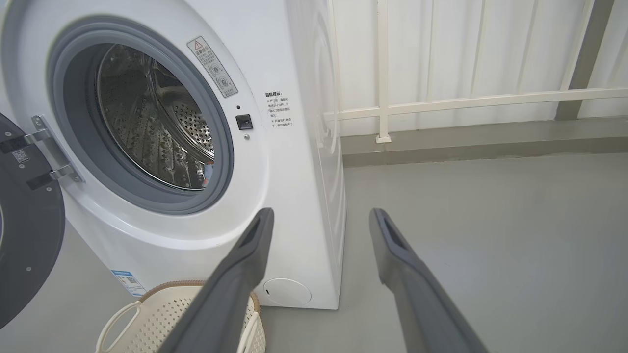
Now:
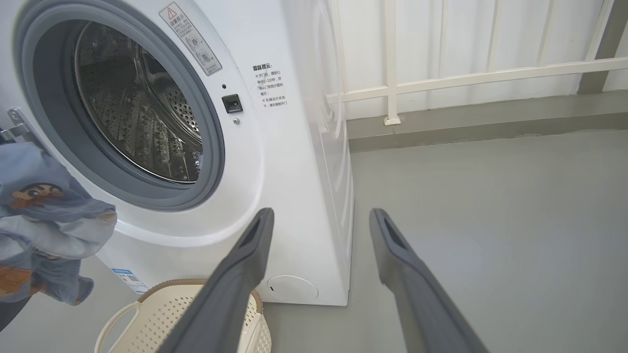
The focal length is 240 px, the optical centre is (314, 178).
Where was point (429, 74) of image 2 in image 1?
[418, 98]
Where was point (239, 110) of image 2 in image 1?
[250, 127]
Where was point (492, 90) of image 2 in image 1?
[476, 114]
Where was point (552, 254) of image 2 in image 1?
[526, 265]
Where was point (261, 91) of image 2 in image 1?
[271, 113]
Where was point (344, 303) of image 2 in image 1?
[335, 307]
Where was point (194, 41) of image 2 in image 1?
[215, 69]
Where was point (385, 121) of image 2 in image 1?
[377, 139]
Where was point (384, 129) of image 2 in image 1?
[375, 146]
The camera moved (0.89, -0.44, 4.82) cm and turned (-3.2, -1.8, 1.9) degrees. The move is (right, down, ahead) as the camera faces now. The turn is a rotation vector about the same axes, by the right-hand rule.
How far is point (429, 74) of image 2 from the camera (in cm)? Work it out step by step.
Same point in image 1: (418, 98)
Lens distortion: small
With the camera's turn undone = (418, 98) rotated by (3.2, 1.8, -1.9) degrees = (426, 78)
Disparity in y = 78 − 74 = 4 px, too small to triangulate
Depth ≈ 100.5 cm
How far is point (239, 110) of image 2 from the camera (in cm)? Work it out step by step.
Same point in image 1: (250, 127)
Lens distortion: small
With the camera's turn undone = (250, 127) rotated by (3.2, 1.8, -1.9) degrees = (255, 115)
Disparity in x = 255 − 239 = 16 px
Pixels from centre = 255 − 314 = -59 px
Depth = (focal length × move right − pixels from centre × move ahead) / disparity = (240 × 0.89 − (-59) × 4.82) / 16 = (213.6 − (-284.38)) / 16 = 497.98 / 16 = 31.1 cm
